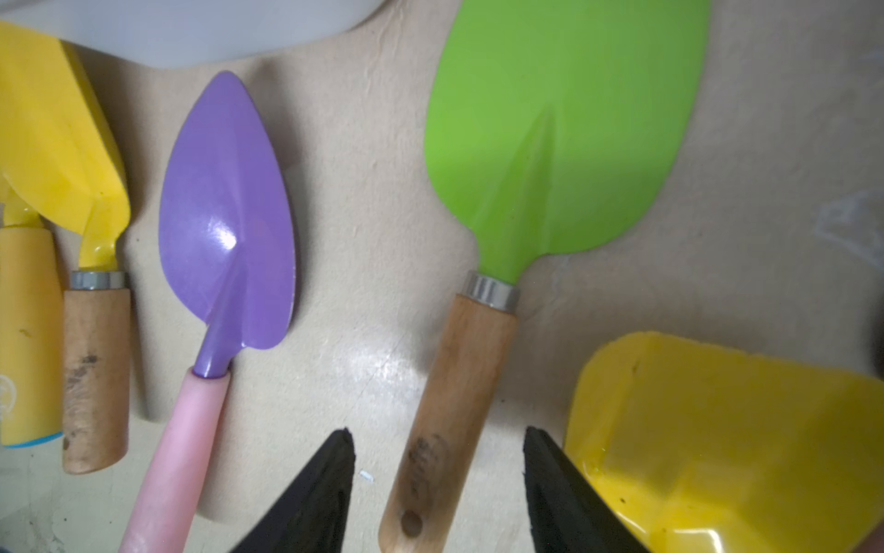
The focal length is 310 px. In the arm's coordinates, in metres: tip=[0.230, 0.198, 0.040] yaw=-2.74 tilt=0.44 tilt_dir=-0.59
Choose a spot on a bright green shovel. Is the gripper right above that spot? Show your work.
Bright green shovel: pixel (566, 85)
Where the gripper would land: (438, 450)
Offset right in the image ≈ 0.035 m
Offset up in the image ≈ 0.103 m
Image right, in the arm's axes = (cos(yaw), sin(yaw)) = (cos(-2.74), sin(-2.74)) = (-0.920, -0.391)
Image up, in the arm's axes = (-sin(yaw), cos(yaw)) = (0.391, -0.920)
Move = offset right × image right + offset up × image up = 0.035 × (-0.920, -0.391) + 0.103 × (0.391, -0.920) = (0.008, -0.108) m
Target = tip + move = (0.230, 0.198) + (0.008, -0.108) = (0.238, 0.090) m
Distance to move = √(0.008² + (-0.108)²) = 0.108 m
Lined up (within 0.02 m)? 0.108 ≥ 0.02, so no
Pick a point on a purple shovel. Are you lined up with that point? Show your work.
Purple shovel: pixel (225, 215)
Where the gripper would land: (438, 450)
Offset right in the image ≈ -0.096 m
Offset up in the image ≈ 0.069 m
Image right, in the arm's axes = (cos(yaw), sin(yaw)) = (cos(-2.74), sin(-2.74)) = (-0.920, -0.391)
Image up, in the arm's axes = (-sin(yaw), cos(yaw)) = (0.391, -0.920)
Move = offset right × image right + offset up × image up = -0.096 × (-0.920, -0.391) + 0.069 × (0.391, -0.920) = (0.115, -0.026) m
Target = tip + move = (0.230, 0.198) + (0.115, -0.026) = (0.345, 0.172) m
Distance to move = √(0.115² + (-0.026)²) = 0.118 m
Lined up (within 0.02 m)? 0.118 ≥ 0.02, so no
